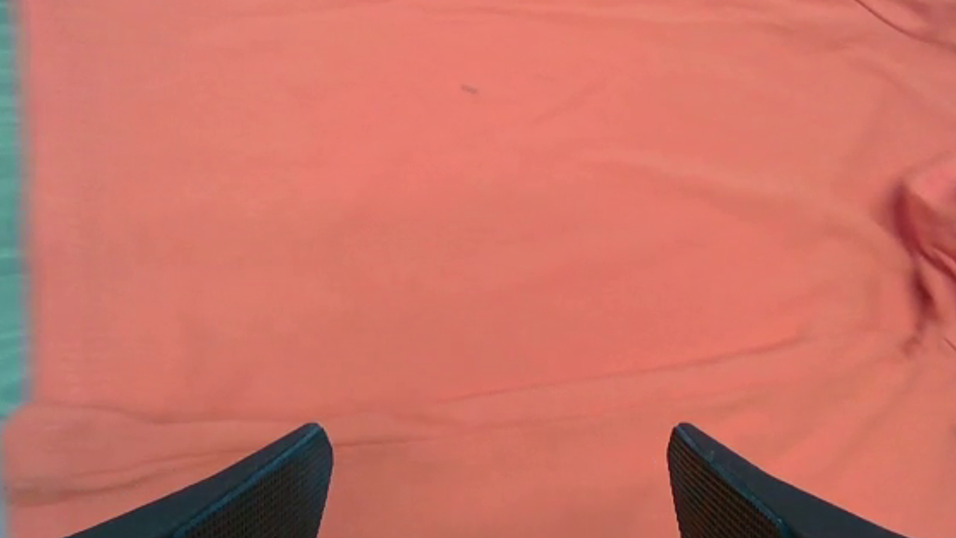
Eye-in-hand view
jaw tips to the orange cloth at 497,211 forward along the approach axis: 14.7 cm
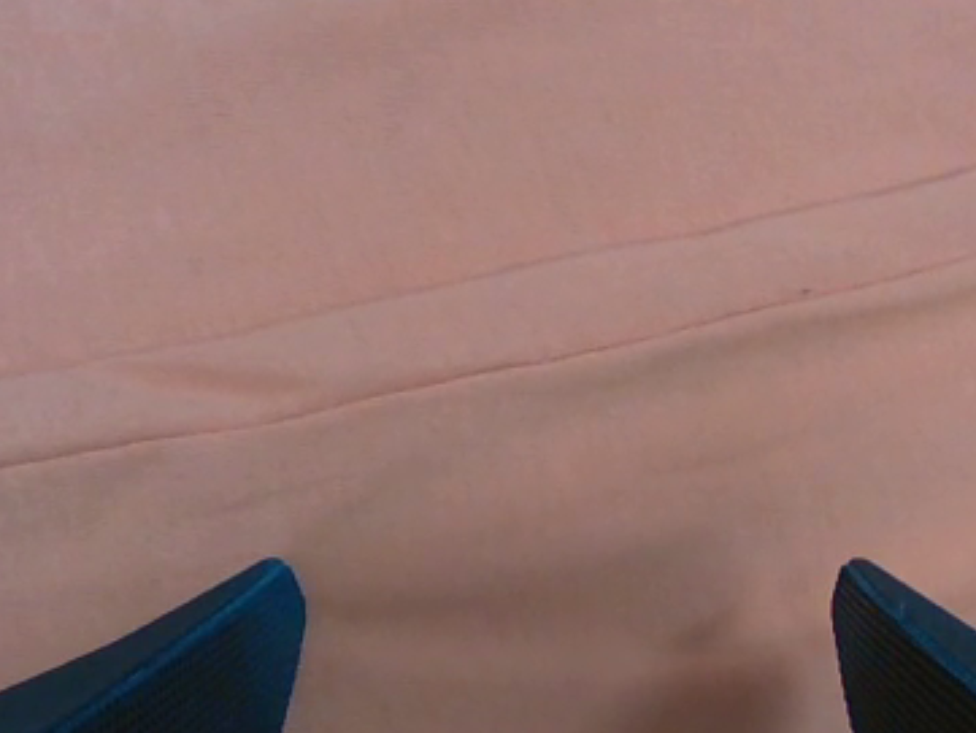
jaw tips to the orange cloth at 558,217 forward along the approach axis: 6.2 cm
